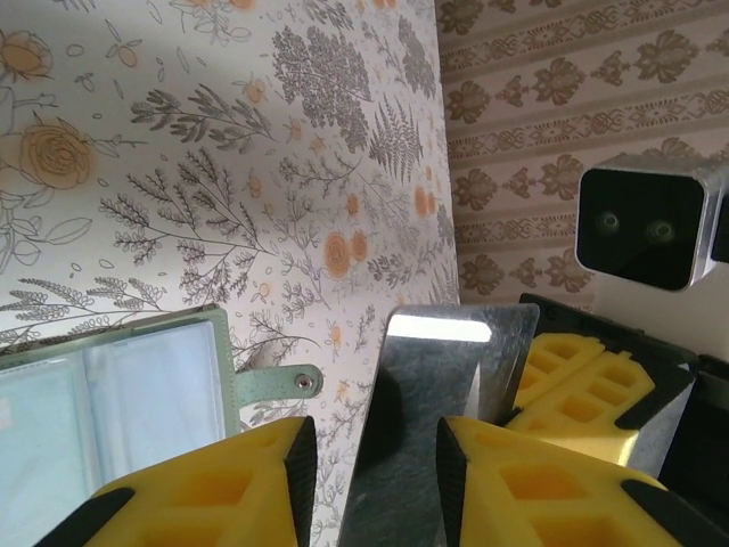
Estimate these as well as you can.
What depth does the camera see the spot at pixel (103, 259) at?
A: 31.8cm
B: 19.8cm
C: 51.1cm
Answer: B
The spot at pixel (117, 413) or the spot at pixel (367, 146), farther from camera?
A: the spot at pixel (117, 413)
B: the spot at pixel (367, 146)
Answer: B
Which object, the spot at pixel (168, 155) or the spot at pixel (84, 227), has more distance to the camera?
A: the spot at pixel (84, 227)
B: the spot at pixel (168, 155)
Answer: B
